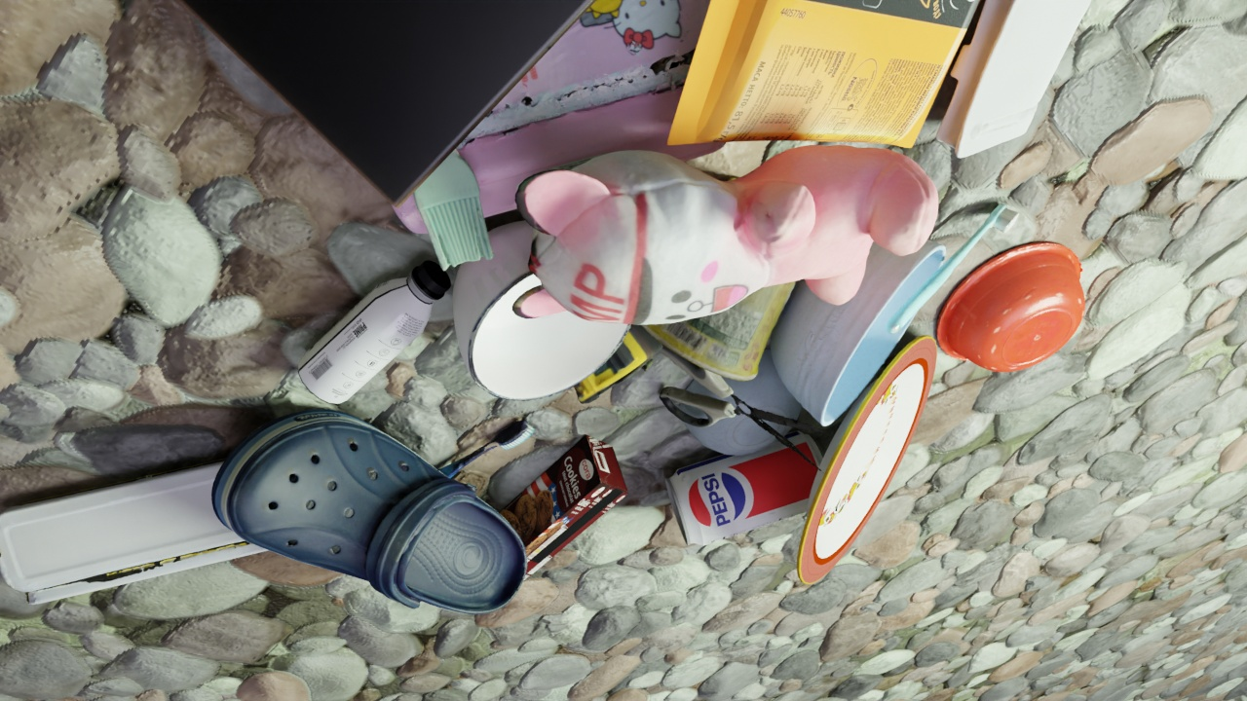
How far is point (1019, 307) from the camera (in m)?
0.722
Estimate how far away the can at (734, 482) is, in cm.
78.8
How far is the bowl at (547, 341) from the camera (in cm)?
56.5
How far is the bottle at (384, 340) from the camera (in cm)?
57.4
